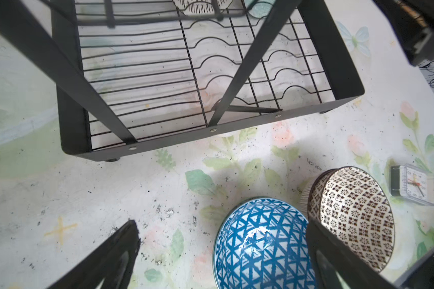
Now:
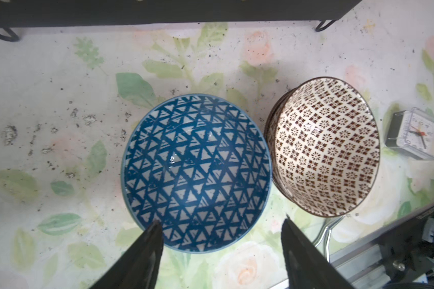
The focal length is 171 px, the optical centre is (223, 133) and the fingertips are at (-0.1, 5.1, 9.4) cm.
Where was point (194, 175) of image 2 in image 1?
[253, 254]
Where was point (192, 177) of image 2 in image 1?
[252, 256]
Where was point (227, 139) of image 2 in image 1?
[275, 220]
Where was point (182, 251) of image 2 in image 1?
out of view
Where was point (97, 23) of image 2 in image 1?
[176, 142]
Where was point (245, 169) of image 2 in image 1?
[294, 244]
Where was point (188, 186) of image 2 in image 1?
[250, 264]
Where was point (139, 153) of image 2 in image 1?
[221, 246]
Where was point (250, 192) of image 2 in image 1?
[304, 265]
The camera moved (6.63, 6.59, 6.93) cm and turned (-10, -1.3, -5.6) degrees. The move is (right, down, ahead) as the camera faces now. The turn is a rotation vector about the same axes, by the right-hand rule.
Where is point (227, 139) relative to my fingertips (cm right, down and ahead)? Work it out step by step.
In image 1: (275, 220)
Lens distortion: small, but non-square pixels can throw off triangulation
Estimated depth ≈ 17.3 cm
Right of the camera = (x - centre x) · depth / focal length = (227 - 223) · 17.3 / 171 = 0.4 cm
Down from the camera = (y - centre y) · depth / focal length = (139 - 133) · 17.3 / 171 = 0.6 cm
Offset = (right, down, depth) - fingertips = (0.4, 0.6, 17.3) - (-0.1, 5.1, 9.4) = (0.5, -4.5, 7.9) cm
Between the fingers? no
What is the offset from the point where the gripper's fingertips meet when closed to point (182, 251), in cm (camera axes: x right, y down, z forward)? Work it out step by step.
In image 1: out of view, so can't triangulate
Estimated depth ≈ 13.1 cm
Right of the camera ≈ -3.1 cm
Down from the camera ≈ 8.5 cm
Offset = (right, down, depth) - fingertips = (-3.1, 8.5, 13.1) - (-0.1, 5.1, 9.4) = (-3.0, 3.4, 3.7) cm
Between the fingers? no
